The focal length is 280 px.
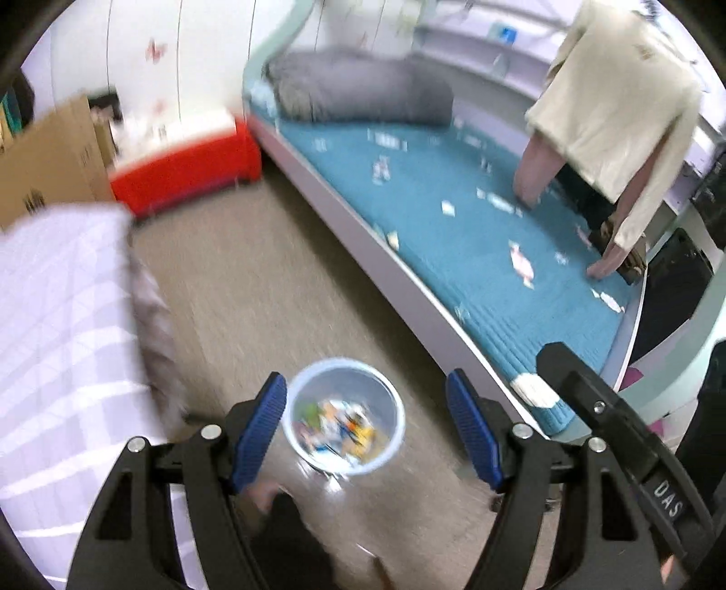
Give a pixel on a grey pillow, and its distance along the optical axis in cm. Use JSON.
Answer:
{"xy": [359, 91], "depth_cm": 91.9}

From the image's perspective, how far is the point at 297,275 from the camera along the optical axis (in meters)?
1.057

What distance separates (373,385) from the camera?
0.622m

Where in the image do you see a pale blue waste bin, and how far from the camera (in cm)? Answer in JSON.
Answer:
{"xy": [394, 402], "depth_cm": 57.1}

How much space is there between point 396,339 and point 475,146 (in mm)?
1042

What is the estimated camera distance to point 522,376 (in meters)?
0.448

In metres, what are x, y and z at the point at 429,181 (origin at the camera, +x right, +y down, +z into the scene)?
(0.202, -0.388, 0.813)

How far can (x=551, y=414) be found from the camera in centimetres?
39.9

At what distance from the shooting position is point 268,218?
1222 millimetres

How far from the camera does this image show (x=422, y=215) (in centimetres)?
68.7

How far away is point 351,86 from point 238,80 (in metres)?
0.748

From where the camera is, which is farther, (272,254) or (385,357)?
(272,254)

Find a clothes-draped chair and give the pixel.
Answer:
[624, 98]

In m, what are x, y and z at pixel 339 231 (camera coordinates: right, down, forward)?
(-0.075, -0.210, 0.795)

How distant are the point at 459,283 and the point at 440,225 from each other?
0.196 metres

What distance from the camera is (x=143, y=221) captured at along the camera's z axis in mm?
1095

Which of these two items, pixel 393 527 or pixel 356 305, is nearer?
pixel 393 527

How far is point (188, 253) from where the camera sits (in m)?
1.028

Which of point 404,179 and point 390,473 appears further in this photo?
point 404,179

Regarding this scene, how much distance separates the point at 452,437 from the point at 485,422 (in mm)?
831
